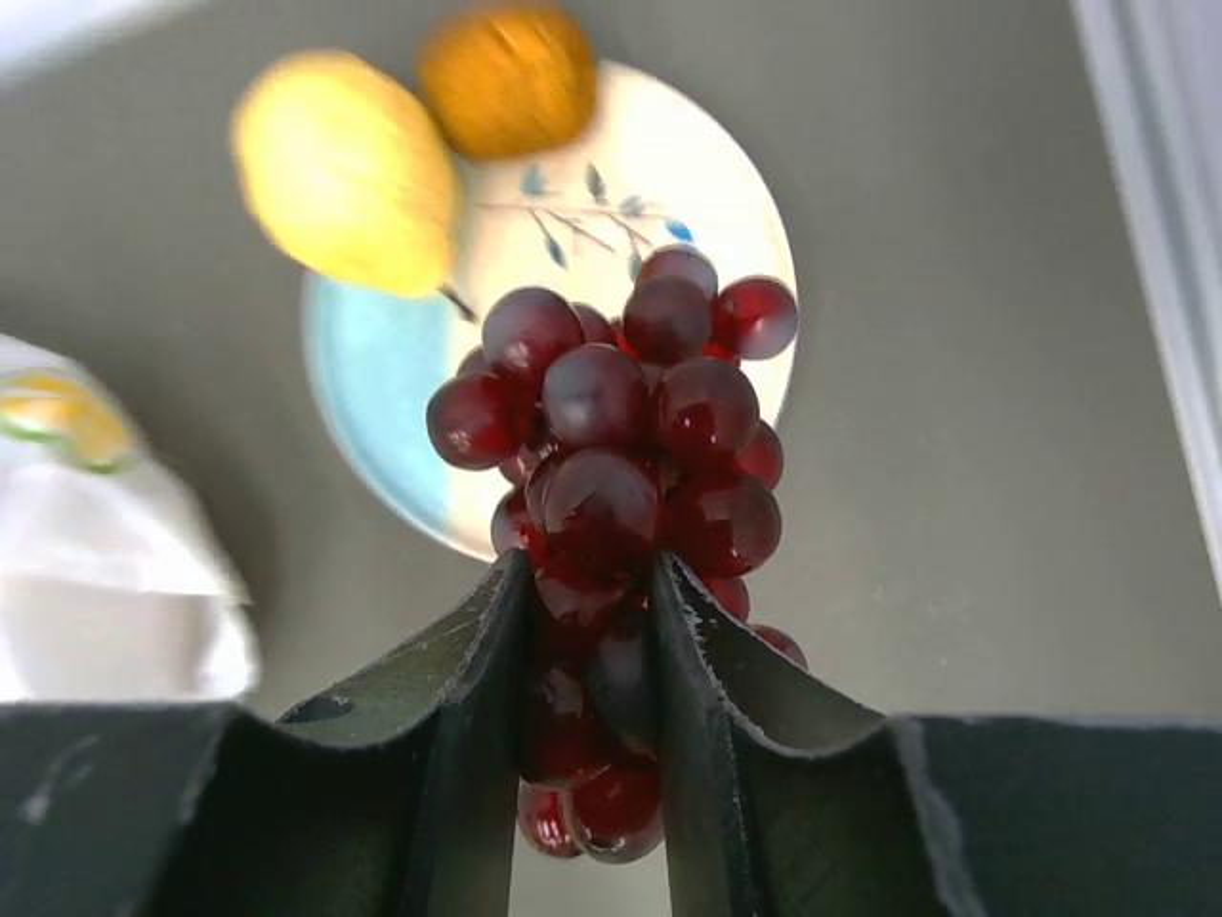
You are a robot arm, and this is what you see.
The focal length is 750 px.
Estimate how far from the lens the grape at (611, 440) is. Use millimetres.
144 mm.
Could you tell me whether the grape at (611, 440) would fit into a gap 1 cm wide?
No.
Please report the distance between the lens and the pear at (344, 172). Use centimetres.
25 cm.
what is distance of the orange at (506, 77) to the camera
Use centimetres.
26 cm.
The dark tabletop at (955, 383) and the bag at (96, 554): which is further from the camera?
The dark tabletop.
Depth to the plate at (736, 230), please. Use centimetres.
30 cm.
